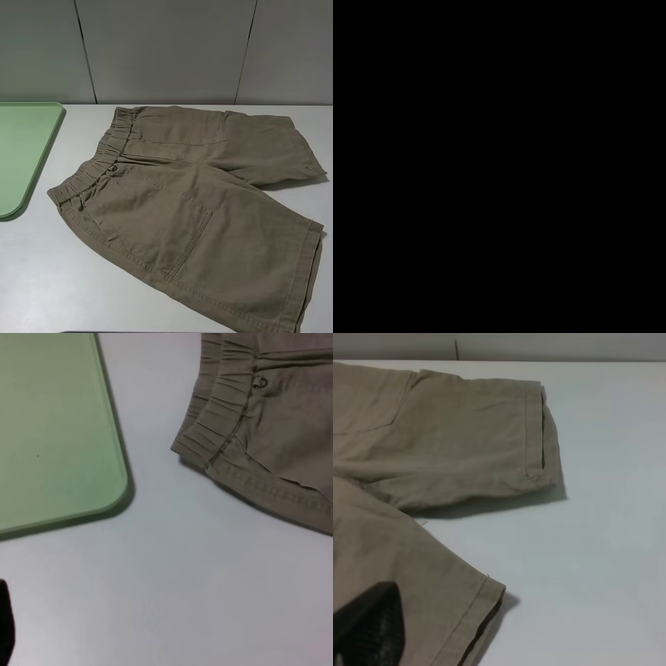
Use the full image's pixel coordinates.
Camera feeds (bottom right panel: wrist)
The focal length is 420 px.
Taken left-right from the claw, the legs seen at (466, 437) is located 9.7 cm left.
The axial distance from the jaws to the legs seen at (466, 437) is 43.5 cm.
